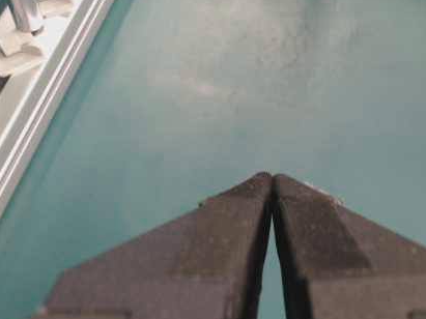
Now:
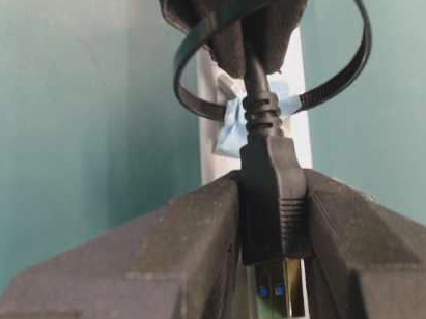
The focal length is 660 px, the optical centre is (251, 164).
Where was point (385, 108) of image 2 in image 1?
out of view
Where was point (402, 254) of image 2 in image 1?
on the gripper
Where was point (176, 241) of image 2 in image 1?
on the gripper
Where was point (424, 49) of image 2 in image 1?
out of view
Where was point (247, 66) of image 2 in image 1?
out of view
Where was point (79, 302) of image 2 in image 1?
on the gripper
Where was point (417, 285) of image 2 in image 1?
on the gripper
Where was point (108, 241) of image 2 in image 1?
on the gripper
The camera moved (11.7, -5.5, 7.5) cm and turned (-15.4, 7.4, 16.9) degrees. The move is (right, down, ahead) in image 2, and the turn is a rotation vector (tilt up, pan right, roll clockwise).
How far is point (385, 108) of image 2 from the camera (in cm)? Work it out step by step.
In image 1: out of view, so can't triangulate
Depth by eye ~ 21.2 cm
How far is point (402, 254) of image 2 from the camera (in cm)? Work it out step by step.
In image 1: it moves with the camera, so can't triangulate
Depth by eye ~ 8.8 cm
